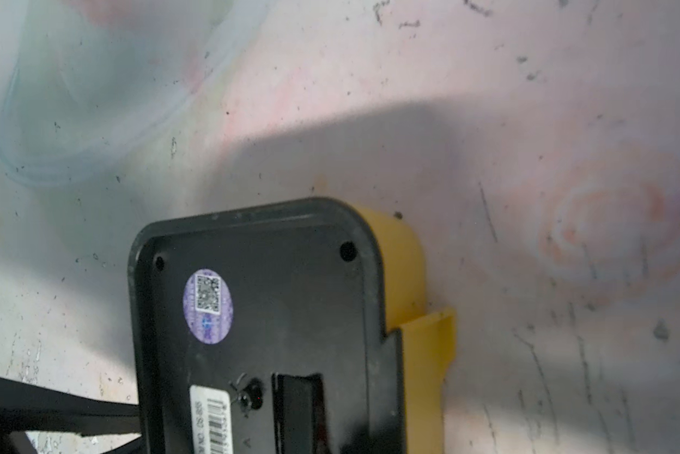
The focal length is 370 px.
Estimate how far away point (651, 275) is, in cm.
9.3
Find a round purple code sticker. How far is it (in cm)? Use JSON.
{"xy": [205, 300], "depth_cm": 12.3}
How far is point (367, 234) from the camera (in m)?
0.09
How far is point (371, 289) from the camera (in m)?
0.09
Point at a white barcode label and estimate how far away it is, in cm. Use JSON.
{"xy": [208, 400], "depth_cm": 12.5}
